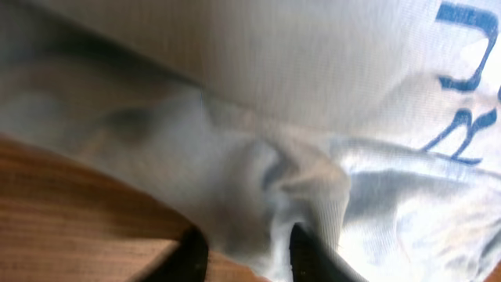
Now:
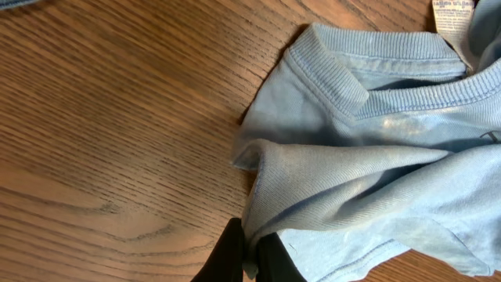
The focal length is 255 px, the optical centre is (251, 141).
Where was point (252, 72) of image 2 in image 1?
out of view
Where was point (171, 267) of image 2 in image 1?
out of view
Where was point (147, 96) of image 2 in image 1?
out of view
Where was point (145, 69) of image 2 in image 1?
out of view
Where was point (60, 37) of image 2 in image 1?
out of view
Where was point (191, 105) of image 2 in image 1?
out of view
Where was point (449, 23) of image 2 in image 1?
out of view
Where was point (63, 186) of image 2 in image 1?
out of view
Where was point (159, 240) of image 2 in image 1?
out of view
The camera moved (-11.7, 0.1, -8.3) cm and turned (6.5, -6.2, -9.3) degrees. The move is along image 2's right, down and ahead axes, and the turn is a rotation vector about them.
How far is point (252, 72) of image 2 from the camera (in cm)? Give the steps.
In image 1: out of view, so can't triangulate
Depth: about 14.0 cm
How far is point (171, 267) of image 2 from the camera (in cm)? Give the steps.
In image 1: out of view, so can't triangulate
Depth: about 17.0 cm
